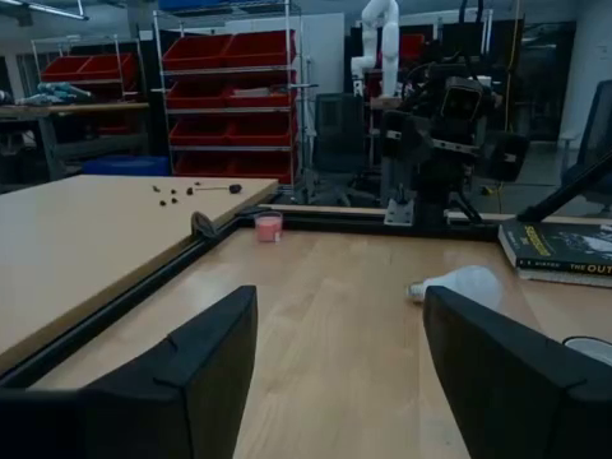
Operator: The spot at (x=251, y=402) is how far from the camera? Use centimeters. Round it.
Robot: Approx. 34 centimeters
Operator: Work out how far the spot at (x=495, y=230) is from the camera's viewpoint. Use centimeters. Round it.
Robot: Approx. 68 centimeters
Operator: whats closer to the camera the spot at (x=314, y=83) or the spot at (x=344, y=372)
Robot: The spot at (x=344, y=372)
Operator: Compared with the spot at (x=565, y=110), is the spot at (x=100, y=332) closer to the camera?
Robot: Yes
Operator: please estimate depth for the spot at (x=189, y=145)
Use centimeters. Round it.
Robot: Approx. 386 centimeters
